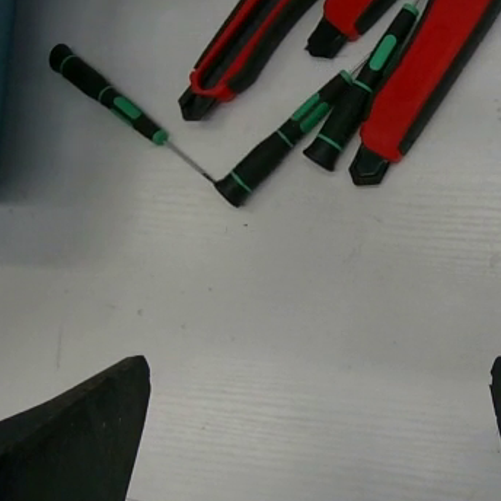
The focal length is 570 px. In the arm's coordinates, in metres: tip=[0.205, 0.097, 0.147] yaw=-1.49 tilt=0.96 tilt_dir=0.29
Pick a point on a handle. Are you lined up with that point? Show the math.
Handle: pixel (341, 125)
Going straight down, the gripper lands at: (410, 351)
Gap right in the picture ≈ -0.030 m
Gap up in the picture ≈ 0.120 m
Picture right, in the arm's axes = (cos(yaw), sin(yaw)) = (cos(-1.49), sin(-1.49)) = (0.081, -0.997)
Picture up, in the arm's axes = (-sin(yaw), cos(yaw)) = (0.997, 0.081)
Move = gap right × picture right + gap up × picture up = -0.030 × (0.081, -0.997) + 0.120 × (0.997, 0.081) = (0.117, 0.040) m
Target = tip + move = (0.205, 0.097) + (0.117, 0.040) = (0.322, 0.137) m
Distance to move = √(0.117² + 0.040²) = 0.124 m
Lined up (within 0.02 m)? 0.124 ≥ 0.02, so no
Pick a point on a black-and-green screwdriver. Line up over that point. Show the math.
Black-and-green screwdriver: pixel (66, 63)
Going straight down, the gripper lands at: (410, 351)
Gap right in the picture ≈ -0.209 m
Gap up in the picture ≈ 0.182 m
Picture right, in the arm's axes = (cos(yaw), sin(yaw)) = (cos(-1.49), sin(-1.49)) = (0.081, -0.997)
Picture up, in the arm's axes = (-sin(yaw), cos(yaw)) = (0.997, 0.081)
Move = gap right × picture right + gap up × picture up = -0.209 × (0.081, -0.997) + 0.182 × (0.997, 0.081) = (0.165, 0.223) m
Target = tip + move = (0.205, 0.097) + (0.165, 0.223) = (0.370, 0.320) m
Distance to move = √(0.165² + 0.223²) = 0.277 m
Lined up before the move (within 0.02 m)? 0.277 ≥ 0.02, so no
